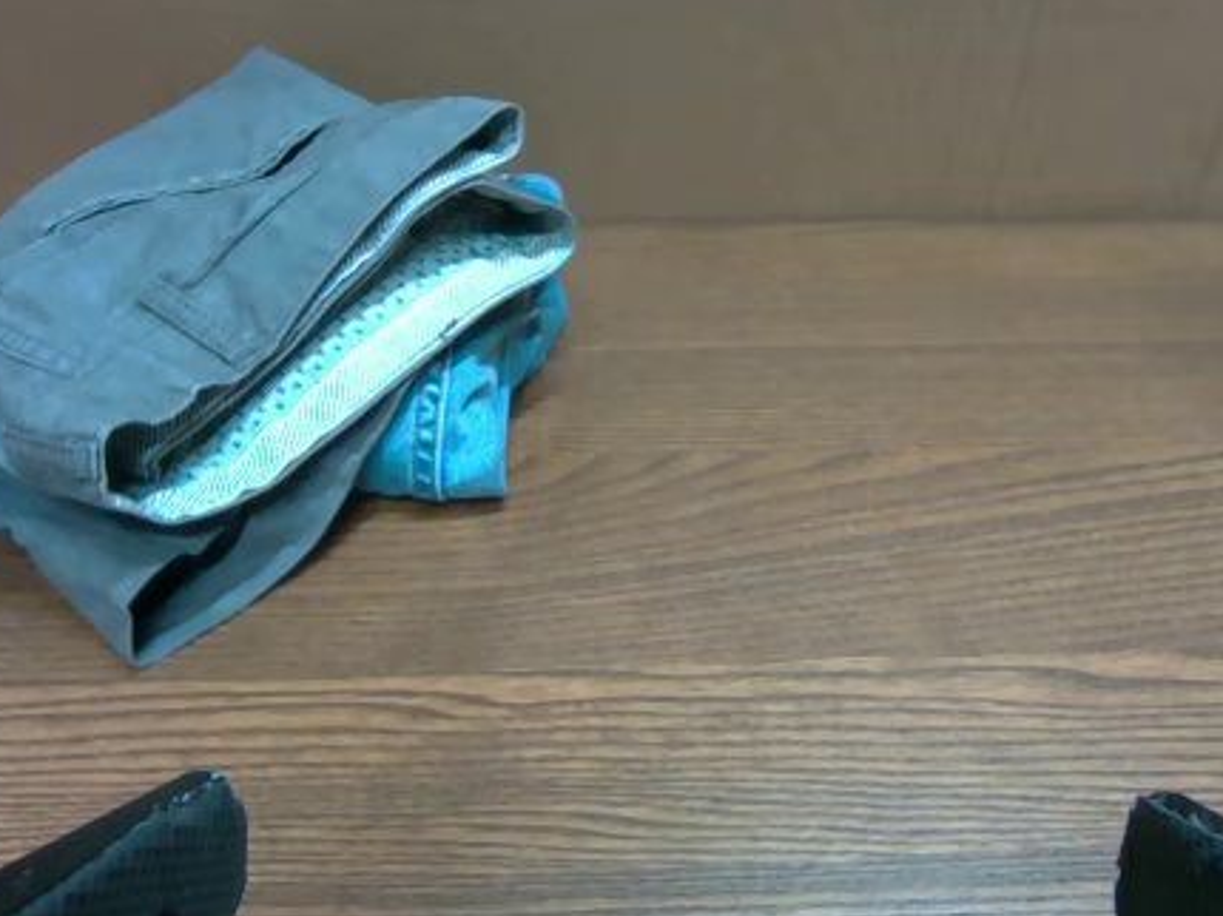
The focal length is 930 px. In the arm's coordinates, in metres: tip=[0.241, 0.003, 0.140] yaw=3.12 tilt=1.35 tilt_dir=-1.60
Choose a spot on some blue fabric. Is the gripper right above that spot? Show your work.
Blue fabric: pixel (442, 453)
Spot straight below the gripper: below the picture
Error right in the picture ≈ -0.092 m
Error up in the picture ≈ 0.240 m
Picture right, in the arm's axes = (cos(yaw), sin(yaw)) = (cos(3.12), sin(3.12)) = (-1.000, 0.022)
Picture up, in the arm's axes = (-sin(yaw), cos(yaw)) = (-0.022, -1.000)
Move = error right × picture right + error up × picture up = -0.092 × (-1.000, 0.022) + 0.240 × (-0.022, -1.000) = (0.087, -0.242) m
New position = tip + move = (0.241, 0.003) + (0.087, -0.242) = (0.328, -0.239) m
Length of the move = √(0.087² + (-0.242)²) = 0.257 m
Lined up (within 0.02 m)? 0.257 ≥ 0.02, so no
